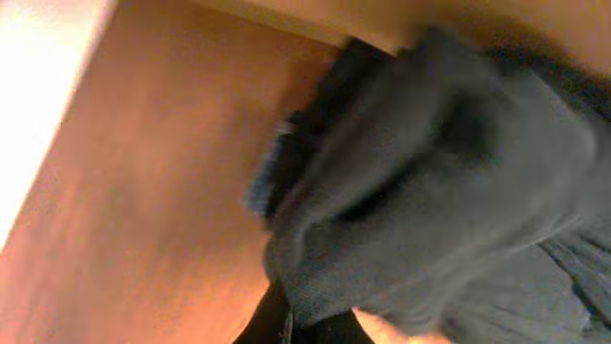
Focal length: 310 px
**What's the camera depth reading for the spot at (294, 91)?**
0.418 m or so.

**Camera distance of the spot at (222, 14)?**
Maybe 0.458 m.

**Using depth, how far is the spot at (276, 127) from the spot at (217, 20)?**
The distance is about 0.195 m.

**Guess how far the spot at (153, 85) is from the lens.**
Somewhere near 0.468 m.

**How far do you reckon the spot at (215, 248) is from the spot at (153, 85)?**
Around 0.264 m, point to point.

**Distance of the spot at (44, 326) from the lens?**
The depth is 0.453 m.

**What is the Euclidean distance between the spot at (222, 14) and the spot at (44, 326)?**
About 0.531 m apart.

